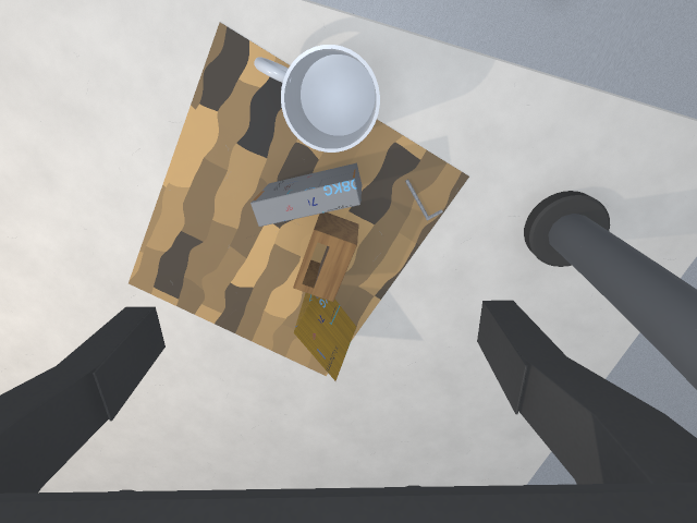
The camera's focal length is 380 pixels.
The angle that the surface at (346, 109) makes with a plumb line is 90 degrees.
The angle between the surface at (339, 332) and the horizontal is 74 degrees.
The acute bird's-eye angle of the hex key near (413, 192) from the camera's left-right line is 58 degrees.
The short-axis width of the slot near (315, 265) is 0.015m.
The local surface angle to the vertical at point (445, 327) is 90 degrees.
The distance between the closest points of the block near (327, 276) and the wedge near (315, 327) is 0.017m.
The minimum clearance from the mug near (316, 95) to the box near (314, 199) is 0.030m.
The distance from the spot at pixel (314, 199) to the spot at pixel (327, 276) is 0.095m.
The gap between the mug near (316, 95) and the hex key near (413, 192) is 0.076m.
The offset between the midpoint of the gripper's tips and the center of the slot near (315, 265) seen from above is 0.127m.
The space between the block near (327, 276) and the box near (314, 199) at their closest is 0.019m.
